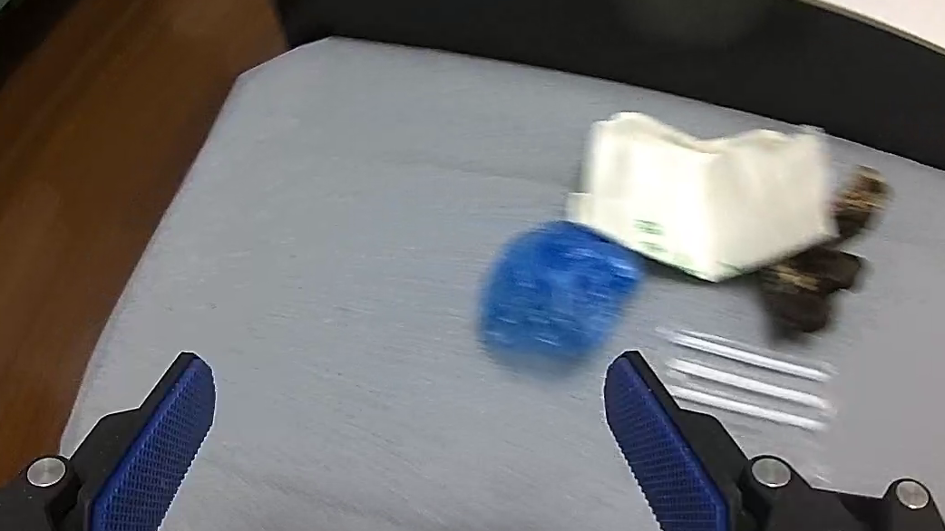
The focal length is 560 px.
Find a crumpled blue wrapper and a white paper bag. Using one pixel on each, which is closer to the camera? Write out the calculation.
Crumpled blue wrapper: at (554, 297), depth ≈ 22.4 cm
White paper bag: at (706, 193), depth ≈ 26.8 cm
Depths: 22.4 < 26.8
Closer to the camera: crumpled blue wrapper
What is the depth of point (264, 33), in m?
1.000
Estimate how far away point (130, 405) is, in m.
0.246
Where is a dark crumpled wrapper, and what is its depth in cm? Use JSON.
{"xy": [815, 275], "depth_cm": 21.7}
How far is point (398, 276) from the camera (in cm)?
27.7
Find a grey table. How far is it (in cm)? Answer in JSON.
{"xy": [339, 252], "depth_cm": 28.8}
